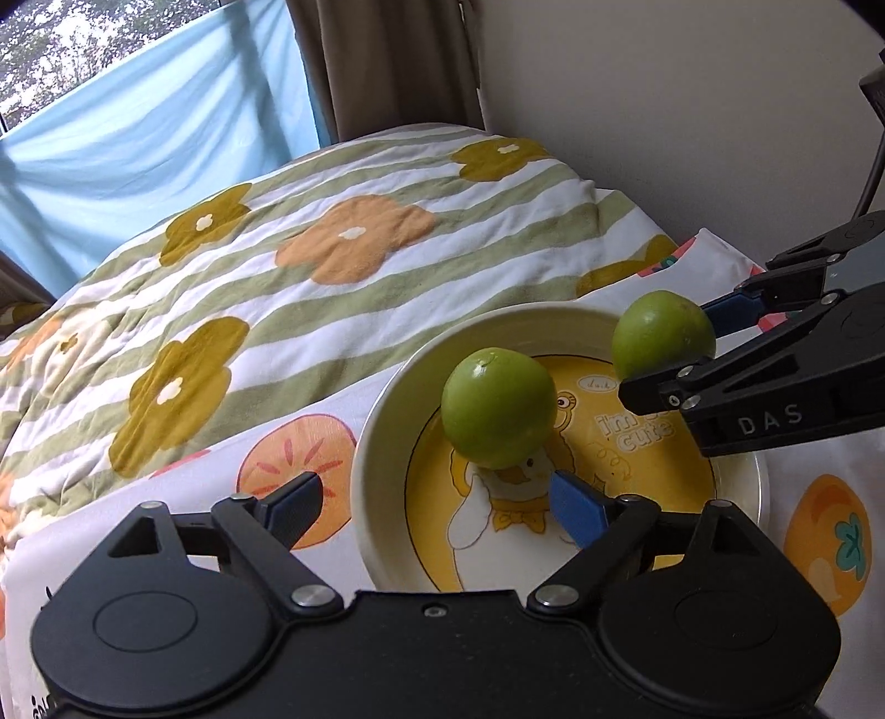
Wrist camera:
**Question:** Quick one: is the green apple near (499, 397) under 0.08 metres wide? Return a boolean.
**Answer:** True

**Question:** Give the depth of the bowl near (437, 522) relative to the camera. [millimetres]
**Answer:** About 190 millimetres.

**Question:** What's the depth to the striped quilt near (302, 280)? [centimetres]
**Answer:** About 63.1 centimetres.

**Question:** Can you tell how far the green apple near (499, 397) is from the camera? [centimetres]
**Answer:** About 17.9 centimetres.

